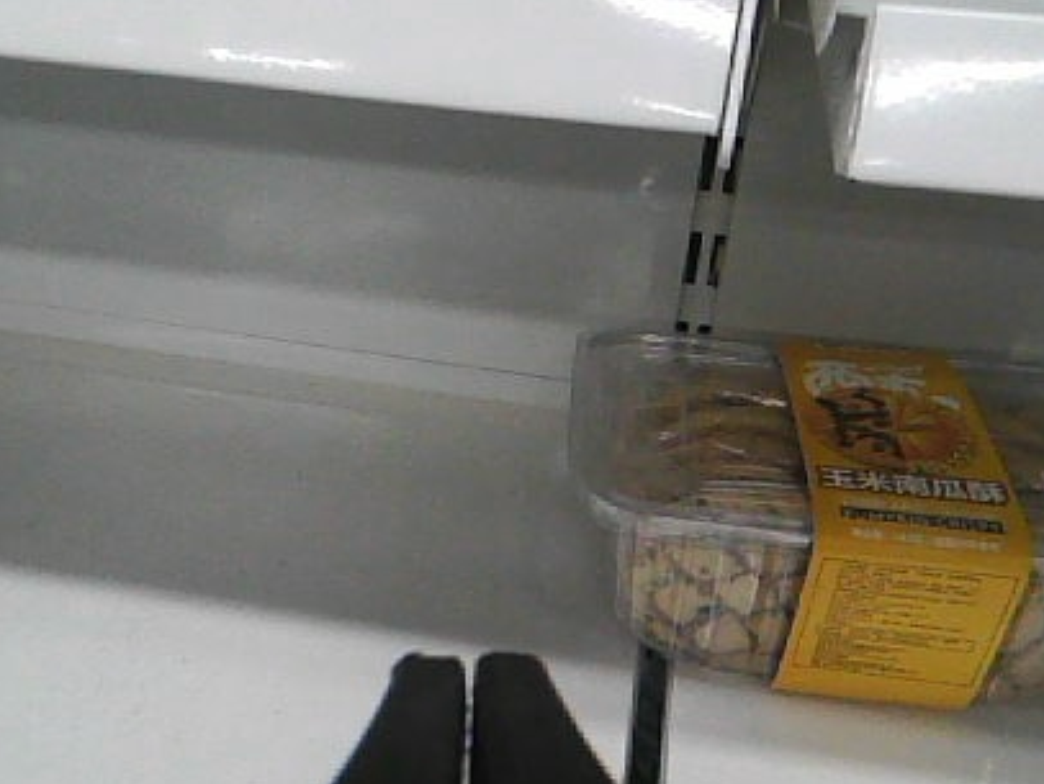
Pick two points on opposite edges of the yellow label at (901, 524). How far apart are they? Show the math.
Real size ≈ 7.4 cm
Opposite edges: (813, 523), (1027, 526)
Size in the image = √((1027 - 813)² + (526 - 523)²) = 214 px
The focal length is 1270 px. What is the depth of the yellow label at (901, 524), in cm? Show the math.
Distance from the camera = focal length · real size / size in the image = 1270 · 7.4 / 214 = 43.9 cm
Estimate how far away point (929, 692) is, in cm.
48.0
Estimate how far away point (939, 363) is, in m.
0.548
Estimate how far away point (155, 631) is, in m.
0.519
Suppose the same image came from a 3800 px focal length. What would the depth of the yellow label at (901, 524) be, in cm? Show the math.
Distance from the camera = focal length · real size / size in the image = 3800 · 7.4 / 214 = 131.4 cm
